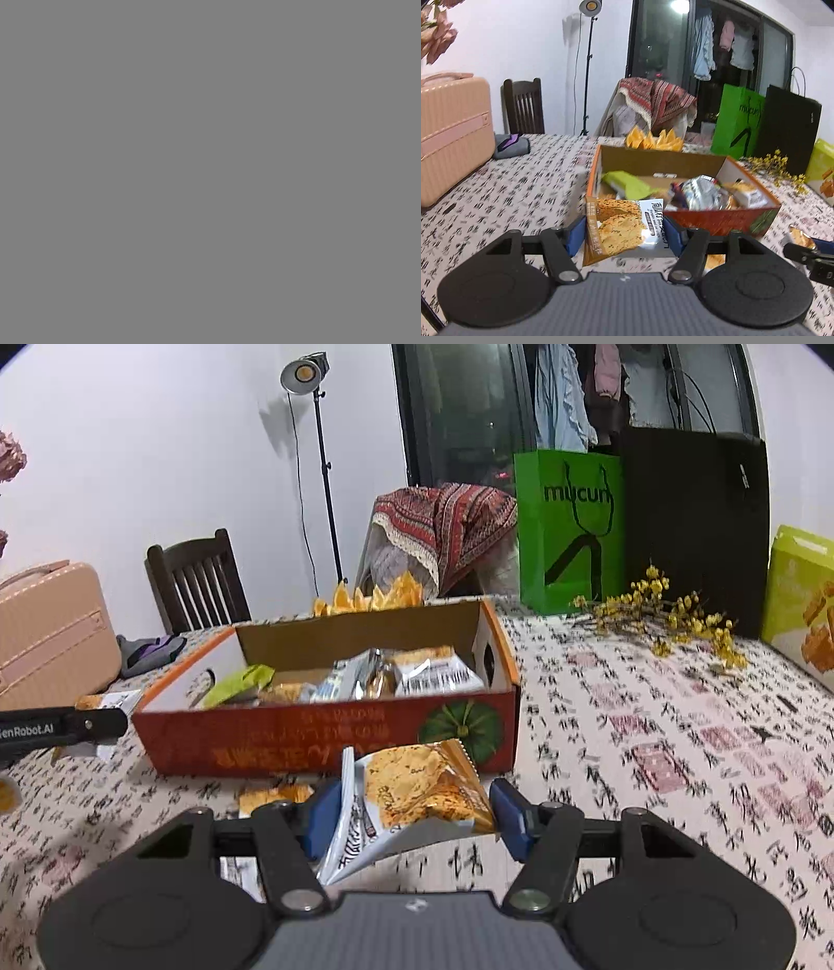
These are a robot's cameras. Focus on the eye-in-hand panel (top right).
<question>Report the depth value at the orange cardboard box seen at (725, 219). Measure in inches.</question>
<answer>Approximately 9.8 inches.</answer>
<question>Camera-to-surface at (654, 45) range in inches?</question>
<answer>Approximately 68.1 inches.</answer>
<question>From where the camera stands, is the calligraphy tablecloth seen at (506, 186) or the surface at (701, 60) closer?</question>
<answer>The calligraphy tablecloth seen at (506, 186).</answer>
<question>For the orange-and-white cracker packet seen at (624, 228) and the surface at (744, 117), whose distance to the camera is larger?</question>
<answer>The surface at (744, 117).</answer>
